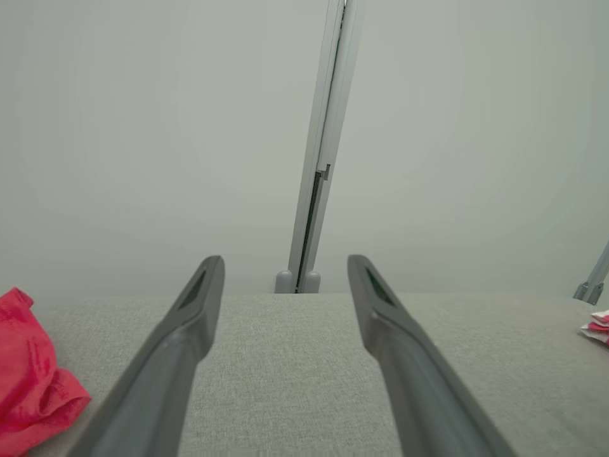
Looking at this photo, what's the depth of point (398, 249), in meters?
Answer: 0.799 meters
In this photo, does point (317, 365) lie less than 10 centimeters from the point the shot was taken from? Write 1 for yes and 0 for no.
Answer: 0
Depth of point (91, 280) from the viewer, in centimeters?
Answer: 62.8 centimeters
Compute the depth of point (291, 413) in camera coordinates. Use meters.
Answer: 0.231 meters
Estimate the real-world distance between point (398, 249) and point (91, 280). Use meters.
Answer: 0.706 meters
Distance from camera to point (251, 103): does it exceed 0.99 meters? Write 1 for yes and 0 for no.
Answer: 0
